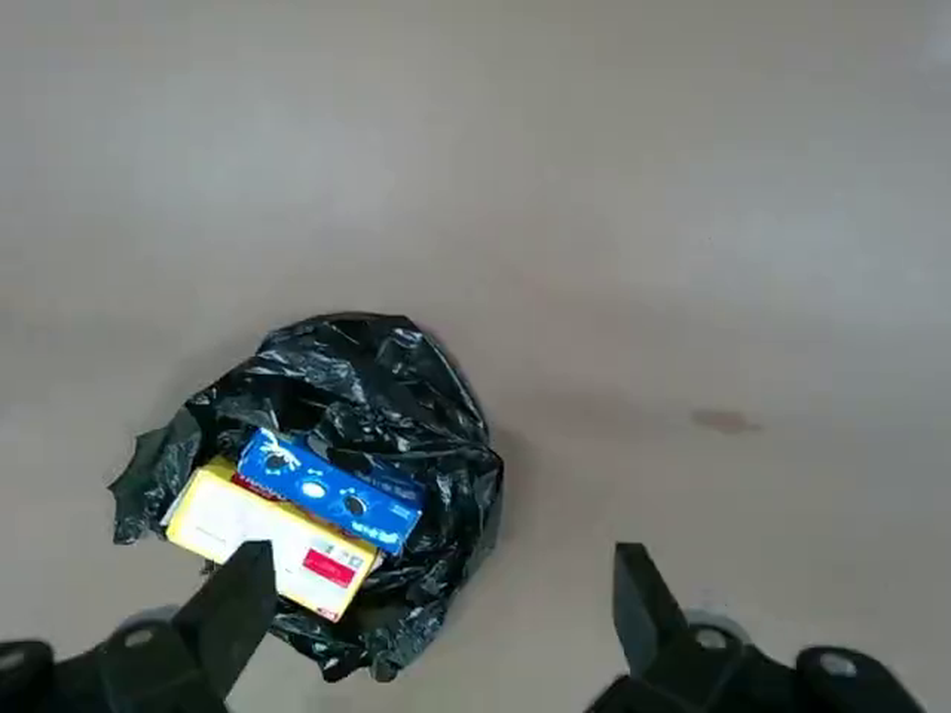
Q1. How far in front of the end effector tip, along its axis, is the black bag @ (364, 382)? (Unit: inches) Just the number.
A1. 13.3

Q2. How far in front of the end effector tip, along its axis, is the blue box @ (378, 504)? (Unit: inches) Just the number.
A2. 15.3

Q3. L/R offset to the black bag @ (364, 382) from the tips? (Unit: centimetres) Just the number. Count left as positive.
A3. 9.4

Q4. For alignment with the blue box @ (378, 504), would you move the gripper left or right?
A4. left

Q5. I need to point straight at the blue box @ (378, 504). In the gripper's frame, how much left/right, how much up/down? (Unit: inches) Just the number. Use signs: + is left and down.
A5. 3.7, 5.3

